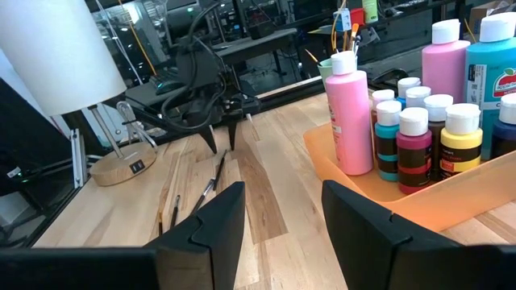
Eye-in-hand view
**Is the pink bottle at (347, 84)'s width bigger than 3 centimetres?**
yes

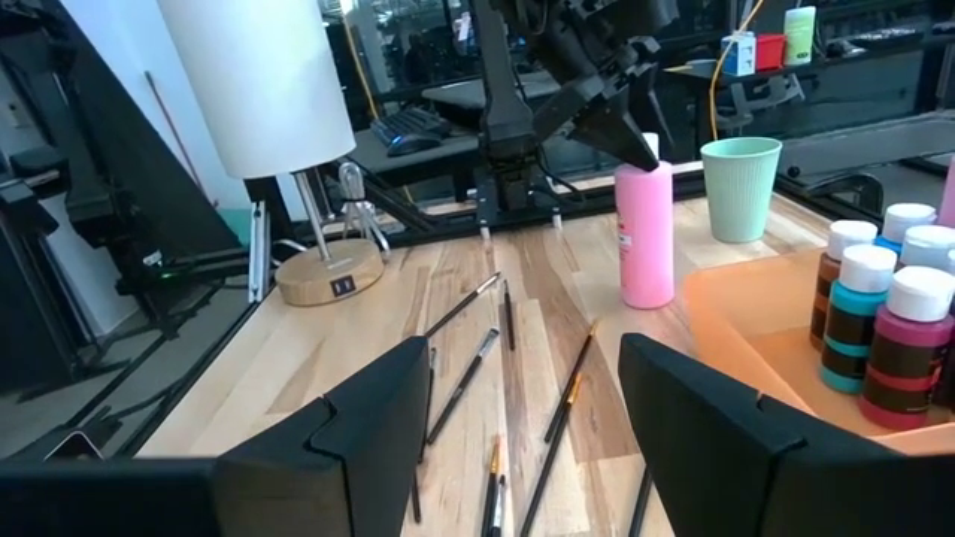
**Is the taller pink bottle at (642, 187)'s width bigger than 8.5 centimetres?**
no

